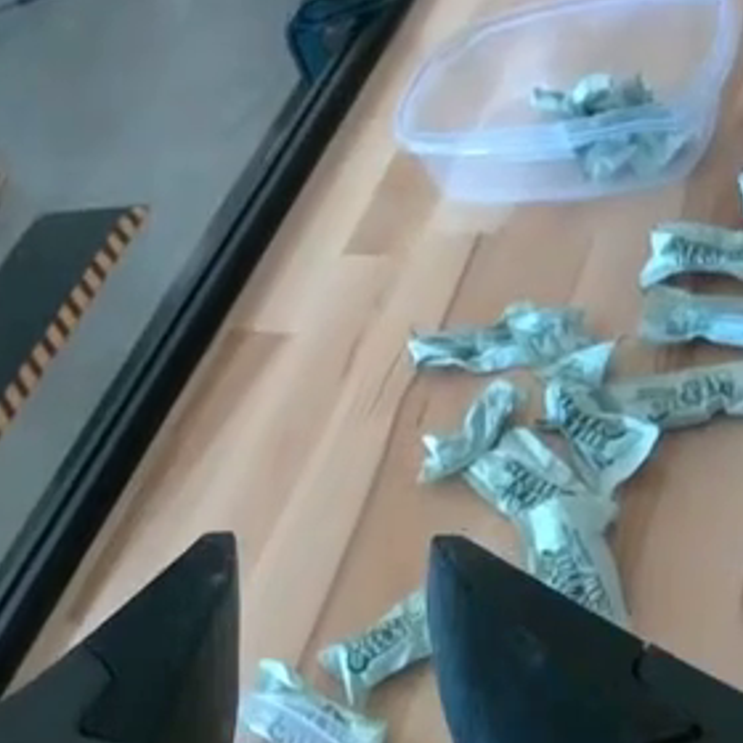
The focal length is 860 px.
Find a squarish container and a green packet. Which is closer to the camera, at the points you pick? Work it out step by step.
Squarish container: pixel (654, 30), depth ≈ 41.7 cm
Green packet: pixel (693, 250), depth ≈ 33.3 cm
Comparison: 33.3 < 41.7
Closer to the camera: green packet
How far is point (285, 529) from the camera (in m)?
0.363
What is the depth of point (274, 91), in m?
2.437
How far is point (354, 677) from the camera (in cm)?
29.7
